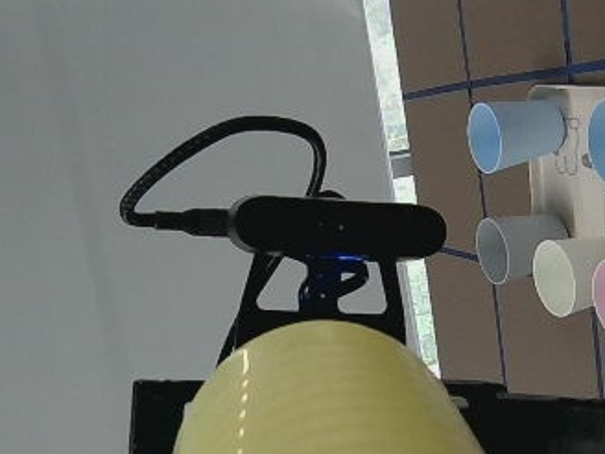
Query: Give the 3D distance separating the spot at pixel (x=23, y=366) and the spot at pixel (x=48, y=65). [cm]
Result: About 81.0 centimetres
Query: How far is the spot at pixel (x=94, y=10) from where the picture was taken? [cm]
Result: About 226.6 centimetres
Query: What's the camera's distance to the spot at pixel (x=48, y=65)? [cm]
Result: About 225.4 centimetres
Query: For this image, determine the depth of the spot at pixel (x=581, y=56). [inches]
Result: About 35.1 inches
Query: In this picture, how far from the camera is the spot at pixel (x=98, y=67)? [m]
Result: About 2.286 metres
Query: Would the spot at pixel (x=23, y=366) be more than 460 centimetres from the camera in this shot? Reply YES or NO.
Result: NO
